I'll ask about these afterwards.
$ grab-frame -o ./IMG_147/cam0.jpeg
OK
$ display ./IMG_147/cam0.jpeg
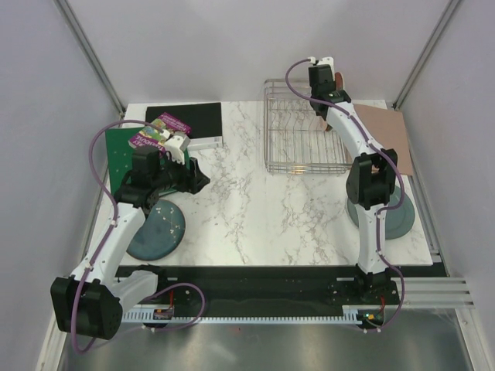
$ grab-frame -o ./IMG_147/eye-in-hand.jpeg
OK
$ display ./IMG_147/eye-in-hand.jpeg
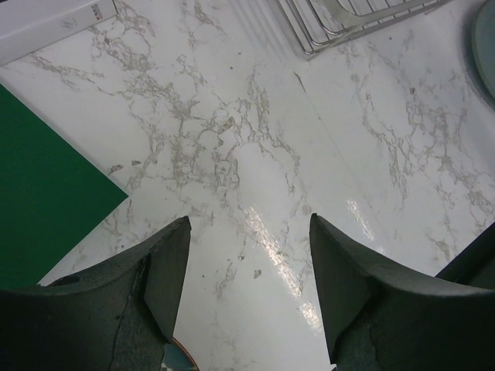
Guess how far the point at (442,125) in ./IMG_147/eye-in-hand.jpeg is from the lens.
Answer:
about 438 mm
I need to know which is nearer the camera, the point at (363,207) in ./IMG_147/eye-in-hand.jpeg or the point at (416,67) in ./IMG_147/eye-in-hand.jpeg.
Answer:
the point at (363,207) in ./IMG_147/eye-in-hand.jpeg
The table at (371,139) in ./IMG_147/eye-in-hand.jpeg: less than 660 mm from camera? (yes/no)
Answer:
yes
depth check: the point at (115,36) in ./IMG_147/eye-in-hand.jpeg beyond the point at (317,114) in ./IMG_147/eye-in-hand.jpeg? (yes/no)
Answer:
no
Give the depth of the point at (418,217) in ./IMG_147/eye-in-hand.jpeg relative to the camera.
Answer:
about 402 mm
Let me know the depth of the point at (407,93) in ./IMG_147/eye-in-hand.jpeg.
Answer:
about 427 mm
